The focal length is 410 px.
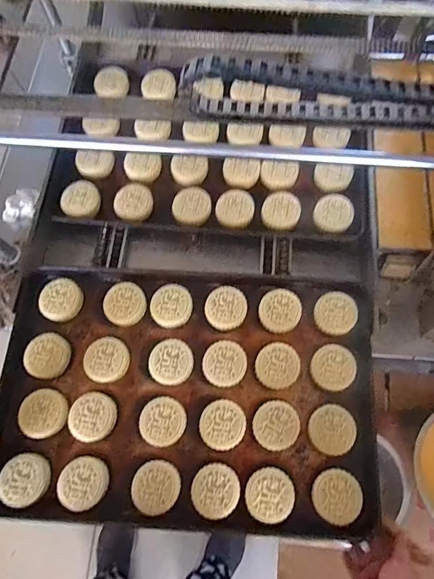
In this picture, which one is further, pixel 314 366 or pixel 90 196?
pixel 90 196

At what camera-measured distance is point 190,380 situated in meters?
0.689

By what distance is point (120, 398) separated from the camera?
69.1 centimetres

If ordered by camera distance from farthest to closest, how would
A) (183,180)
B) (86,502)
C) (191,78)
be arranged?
(183,180) → (86,502) → (191,78)

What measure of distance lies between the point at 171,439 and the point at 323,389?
0.835 feet

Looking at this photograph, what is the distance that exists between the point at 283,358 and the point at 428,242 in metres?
0.333

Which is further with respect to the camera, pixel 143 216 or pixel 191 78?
pixel 143 216

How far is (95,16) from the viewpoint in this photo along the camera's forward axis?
3.157 feet

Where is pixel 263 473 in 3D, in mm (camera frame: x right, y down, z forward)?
(72, 277, 618)

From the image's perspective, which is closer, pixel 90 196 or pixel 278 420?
pixel 278 420

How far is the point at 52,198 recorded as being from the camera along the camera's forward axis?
2.623 feet

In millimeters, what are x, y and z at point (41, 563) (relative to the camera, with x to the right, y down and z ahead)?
(-496, 780, 1205)

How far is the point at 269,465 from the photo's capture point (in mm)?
636

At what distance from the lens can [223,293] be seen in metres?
0.715

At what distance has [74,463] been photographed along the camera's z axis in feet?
2.090

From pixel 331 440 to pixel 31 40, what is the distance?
3.412 feet

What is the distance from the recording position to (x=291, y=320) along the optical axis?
69.7 cm

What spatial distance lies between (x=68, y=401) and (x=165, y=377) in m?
0.165

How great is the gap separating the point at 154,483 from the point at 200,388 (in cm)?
15.3

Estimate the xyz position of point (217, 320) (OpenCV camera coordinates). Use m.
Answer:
(0.002, 0.053, 0.704)

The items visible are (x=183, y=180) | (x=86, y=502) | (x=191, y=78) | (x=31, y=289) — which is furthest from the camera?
(x=183, y=180)

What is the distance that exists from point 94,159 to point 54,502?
61.7 cm

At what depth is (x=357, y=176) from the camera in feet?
2.562
